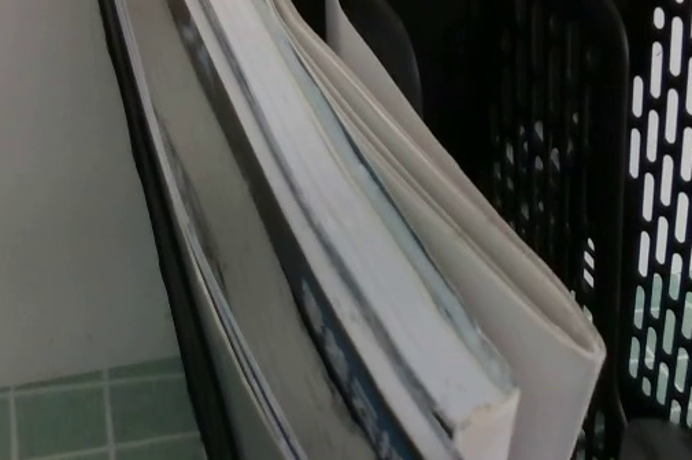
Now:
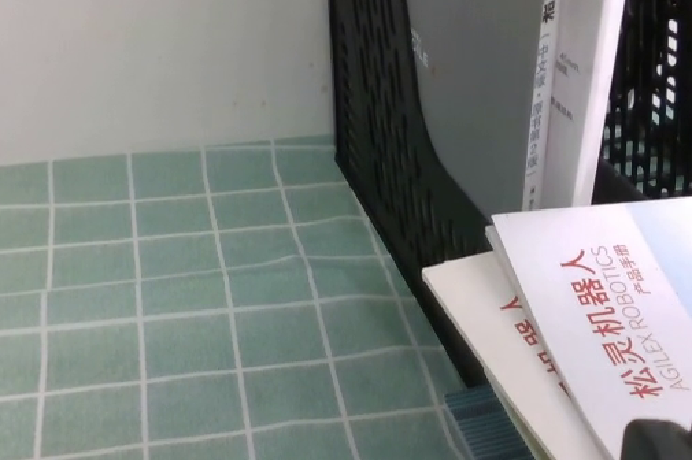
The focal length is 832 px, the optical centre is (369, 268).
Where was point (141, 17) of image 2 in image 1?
out of view
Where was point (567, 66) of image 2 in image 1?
out of view
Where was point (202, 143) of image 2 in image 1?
[14, 381]
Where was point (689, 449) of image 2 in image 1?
on the gripper
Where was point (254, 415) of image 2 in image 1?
out of view
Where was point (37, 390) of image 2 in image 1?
out of view
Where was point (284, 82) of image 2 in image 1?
[117, 311]
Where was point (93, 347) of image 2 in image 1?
out of view
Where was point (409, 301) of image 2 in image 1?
out of view
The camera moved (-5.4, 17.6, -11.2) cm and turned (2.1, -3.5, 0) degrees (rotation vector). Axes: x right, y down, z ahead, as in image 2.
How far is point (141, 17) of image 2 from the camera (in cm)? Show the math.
Match in image 1: out of view, so can't triangulate
Depth ≈ 54.1 cm
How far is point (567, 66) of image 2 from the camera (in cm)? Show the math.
Match in image 1: out of view, so can't triangulate
Depth ≈ 31.1 cm
